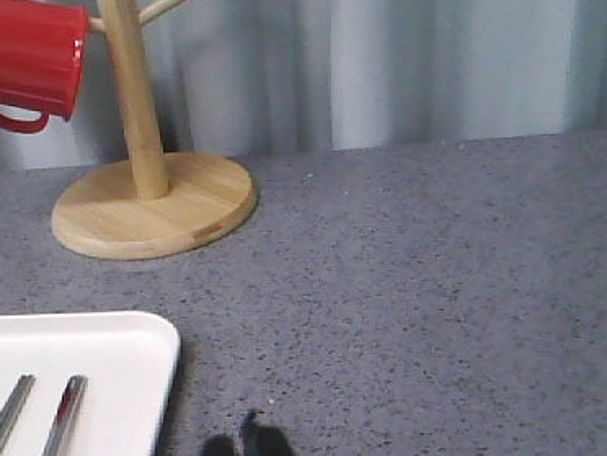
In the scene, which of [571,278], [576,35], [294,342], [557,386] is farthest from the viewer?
[576,35]

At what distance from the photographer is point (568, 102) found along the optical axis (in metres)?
0.639

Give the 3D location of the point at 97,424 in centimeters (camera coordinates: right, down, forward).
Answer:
(-10.1, 9.6, 38.4)

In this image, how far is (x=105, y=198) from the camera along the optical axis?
57.6 centimetres

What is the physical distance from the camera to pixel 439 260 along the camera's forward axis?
499 mm

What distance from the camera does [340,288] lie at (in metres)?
0.478

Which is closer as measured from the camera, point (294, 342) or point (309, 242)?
point (294, 342)

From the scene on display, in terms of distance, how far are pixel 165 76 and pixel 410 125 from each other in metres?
0.197

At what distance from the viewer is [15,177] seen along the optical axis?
0.647 m

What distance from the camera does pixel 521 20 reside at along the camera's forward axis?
612 mm

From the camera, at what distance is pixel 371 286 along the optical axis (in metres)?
0.478

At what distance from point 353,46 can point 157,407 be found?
34.2cm

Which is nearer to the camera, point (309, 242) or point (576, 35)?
point (309, 242)

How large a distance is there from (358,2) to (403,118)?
99 millimetres

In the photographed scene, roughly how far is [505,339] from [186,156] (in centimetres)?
30.4

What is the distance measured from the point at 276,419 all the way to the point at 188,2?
13.55 inches

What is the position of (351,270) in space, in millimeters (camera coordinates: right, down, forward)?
(29, 26, 494)

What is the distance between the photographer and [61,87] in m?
0.482

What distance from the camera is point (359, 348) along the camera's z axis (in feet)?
1.400

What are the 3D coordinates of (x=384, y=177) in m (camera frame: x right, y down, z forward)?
(0.059, -0.037, 0.602)

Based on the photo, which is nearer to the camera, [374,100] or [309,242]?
[309,242]

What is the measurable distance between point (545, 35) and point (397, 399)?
0.341 meters

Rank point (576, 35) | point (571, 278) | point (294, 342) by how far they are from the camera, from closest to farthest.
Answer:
point (294, 342), point (571, 278), point (576, 35)
